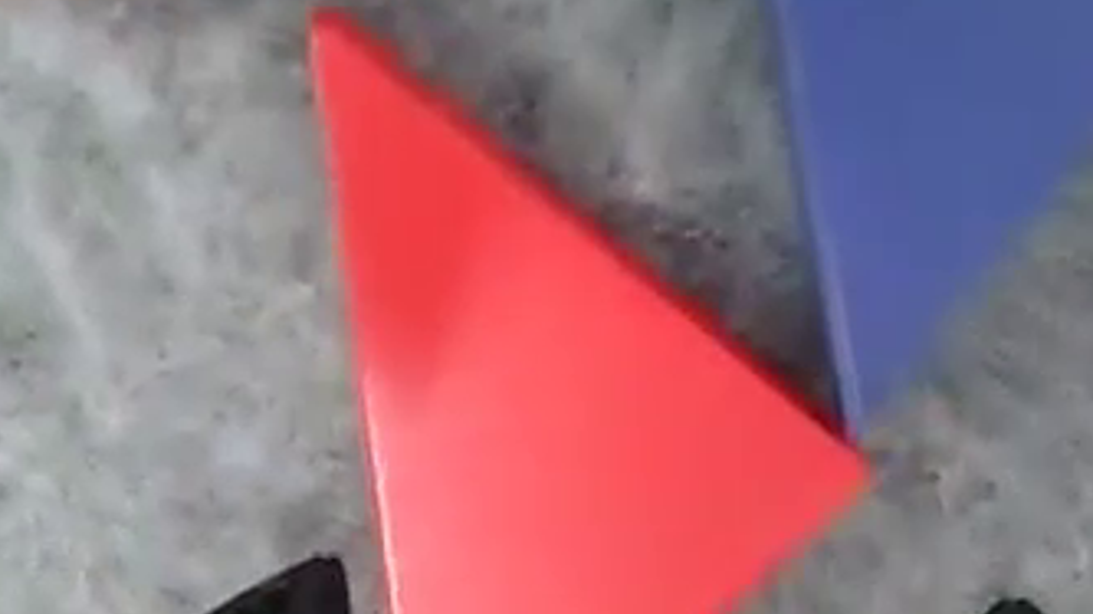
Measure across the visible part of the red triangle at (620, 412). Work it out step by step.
Physical span ≈ 4.0 cm
Opposite edges: (365, 446), (788, 391)
Apparent span = sqrt((788 - 365)^2 + (446 - 391)^2) = 427 px
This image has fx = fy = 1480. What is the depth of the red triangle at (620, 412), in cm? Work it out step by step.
Distance = focal length * physical span / apparent span = 1480 * 4.0 / 427 = 13.9 cm
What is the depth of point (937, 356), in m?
0.145
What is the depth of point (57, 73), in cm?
13.8
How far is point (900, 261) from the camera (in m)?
0.131
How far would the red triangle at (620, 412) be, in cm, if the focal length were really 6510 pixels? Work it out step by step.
Distance = focal length * physical span / apparent span = 6510 * 4.0 / 427 = 61.0 cm
